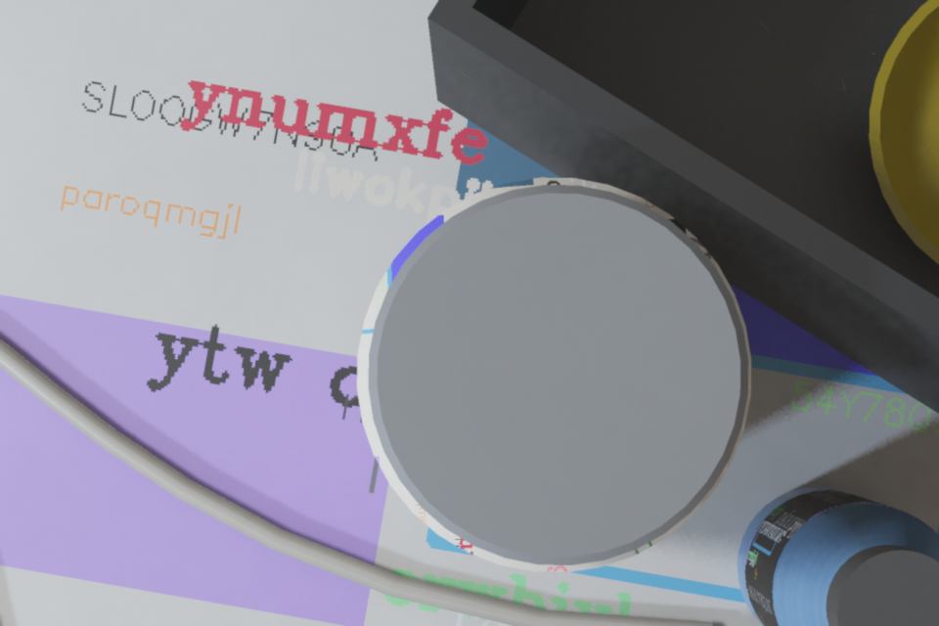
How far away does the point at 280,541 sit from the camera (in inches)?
19.66

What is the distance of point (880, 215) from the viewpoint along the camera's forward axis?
50.6 cm

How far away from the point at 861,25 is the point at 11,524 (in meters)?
0.286

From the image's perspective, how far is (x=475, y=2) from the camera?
391 millimetres

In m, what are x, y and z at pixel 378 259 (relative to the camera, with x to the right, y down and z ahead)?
(-0.027, -0.016, 0.508)

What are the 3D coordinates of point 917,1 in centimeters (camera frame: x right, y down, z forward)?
(13.1, -9.1, 50.8)

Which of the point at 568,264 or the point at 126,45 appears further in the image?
the point at 126,45

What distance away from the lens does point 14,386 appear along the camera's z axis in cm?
50.7

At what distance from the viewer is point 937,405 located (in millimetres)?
492

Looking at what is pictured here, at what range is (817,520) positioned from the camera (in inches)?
17.30

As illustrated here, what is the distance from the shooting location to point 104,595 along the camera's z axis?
1.657ft

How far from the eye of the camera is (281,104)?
510 mm

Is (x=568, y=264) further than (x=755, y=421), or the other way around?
(x=755, y=421)

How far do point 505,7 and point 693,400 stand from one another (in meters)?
0.139

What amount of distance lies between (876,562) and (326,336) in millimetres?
177

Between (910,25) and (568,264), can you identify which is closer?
(568,264)

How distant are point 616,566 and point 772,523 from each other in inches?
2.02

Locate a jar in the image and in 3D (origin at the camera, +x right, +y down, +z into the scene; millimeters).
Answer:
(554, 375), at (18, 13, 366)
